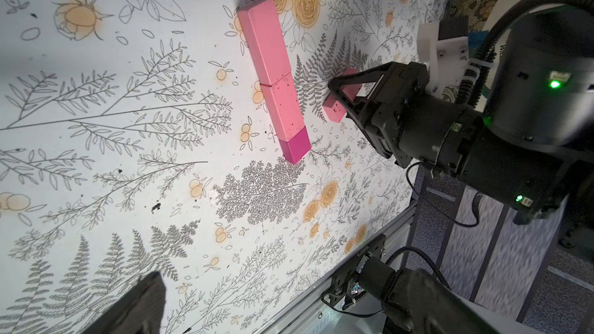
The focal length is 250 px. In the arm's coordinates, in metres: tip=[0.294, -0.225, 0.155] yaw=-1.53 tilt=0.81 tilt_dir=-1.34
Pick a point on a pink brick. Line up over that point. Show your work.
Pink brick: at (296, 149)
Spot straight below the gripper: (153, 169)
Error right in the image ~ 0.134 m
Error up in the image ~ -0.018 m (as if seen from straight overhead; perspective puts the point's pixel above the landing spot)
Image right, in the arm's axes = (cos(yaw), sin(yaw)) = (cos(-1.53), sin(-1.53)) = (0.041, -0.999)
Image up, in the arm's axes = (-sin(yaw), cos(yaw)) = (0.999, 0.041)
Move = error right * image right + error up * image up = 0.134 * (0.041, -0.999) + (-0.018) * (0.999, 0.041) = (-0.012, -0.135) m
Goal = tip + move = (0.294, -0.225) + (-0.012, -0.135) = (0.282, -0.360) m
Length of the move = sqrt((-0.012)**2 + (-0.135)**2) = 0.136 m
Lined up already (within 0.02 m)? 0.136 >= 0.02, so no
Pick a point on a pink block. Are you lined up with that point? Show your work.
Pink block: at (256, 16)
Spot straight below the gripper: (153, 169)
Error right in the image ~ 0.083 m
Error up in the image ~ 0.100 m
Image right, in the arm's axes = (cos(yaw), sin(yaw)) = (cos(-1.53), sin(-1.53)) = (0.041, -0.999)
Image up, in the arm's axes = (-sin(yaw), cos(yaw)) = (0.999, 0.041)
Move = error right * image right + error up * image up = 0.083 * (0.041, -0.999) + 0.100 * (0.999, 0.041) = (0.103, -0.079) m
Goal = tip + move = (0.294, -0.225) + (0.103, -0.079) = (0.397, -0.304) m
Length of the move = sqrt(0.103**2 + (-0.079)**2) = 0.130 m
Lined up (within 0.02 m)? 0.130 >= 0.02, so no
